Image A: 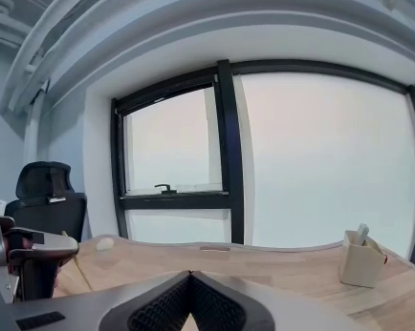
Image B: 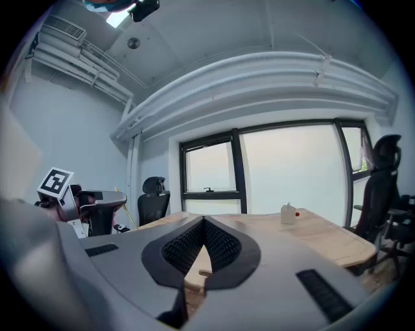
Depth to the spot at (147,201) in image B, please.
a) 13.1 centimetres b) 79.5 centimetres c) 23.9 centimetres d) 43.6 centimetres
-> b
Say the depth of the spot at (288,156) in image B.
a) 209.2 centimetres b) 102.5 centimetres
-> b
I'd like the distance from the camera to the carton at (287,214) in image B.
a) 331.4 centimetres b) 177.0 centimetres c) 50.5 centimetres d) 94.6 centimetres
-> c
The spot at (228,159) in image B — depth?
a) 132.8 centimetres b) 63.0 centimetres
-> a
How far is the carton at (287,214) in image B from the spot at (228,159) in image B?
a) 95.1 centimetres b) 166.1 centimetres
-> a
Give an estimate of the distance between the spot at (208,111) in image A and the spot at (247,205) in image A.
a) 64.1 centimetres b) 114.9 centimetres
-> a
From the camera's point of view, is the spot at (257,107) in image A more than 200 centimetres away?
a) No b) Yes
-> a
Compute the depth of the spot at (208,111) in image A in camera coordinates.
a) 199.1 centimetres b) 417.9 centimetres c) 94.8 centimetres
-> c
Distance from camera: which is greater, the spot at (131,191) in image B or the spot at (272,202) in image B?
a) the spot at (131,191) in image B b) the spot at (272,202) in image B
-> a
